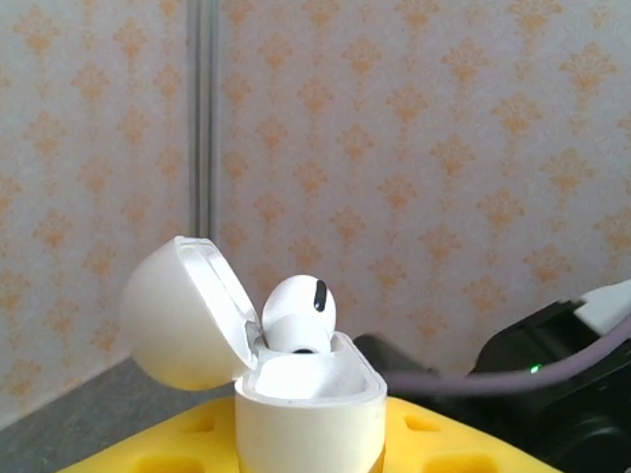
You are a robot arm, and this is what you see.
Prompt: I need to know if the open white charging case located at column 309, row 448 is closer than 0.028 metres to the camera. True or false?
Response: False

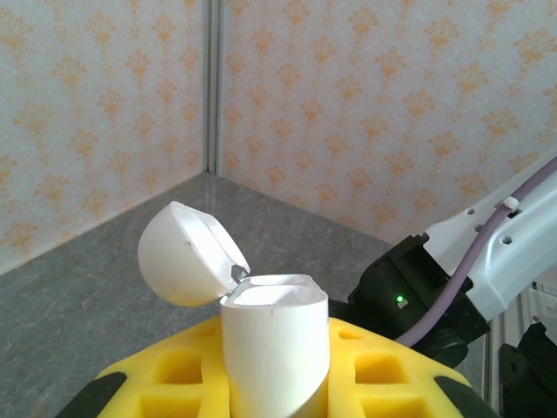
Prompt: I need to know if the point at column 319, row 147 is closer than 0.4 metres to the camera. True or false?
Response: False

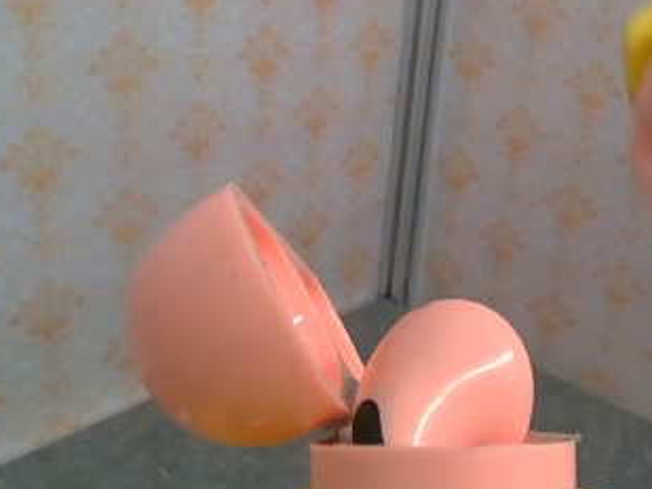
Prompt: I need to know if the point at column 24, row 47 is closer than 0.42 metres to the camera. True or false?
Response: False

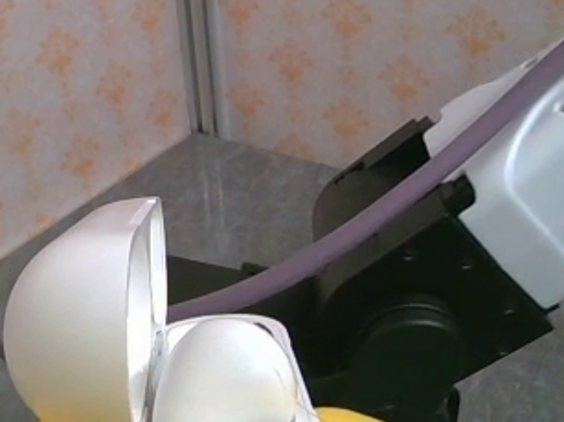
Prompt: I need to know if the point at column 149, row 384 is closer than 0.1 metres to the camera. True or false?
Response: True

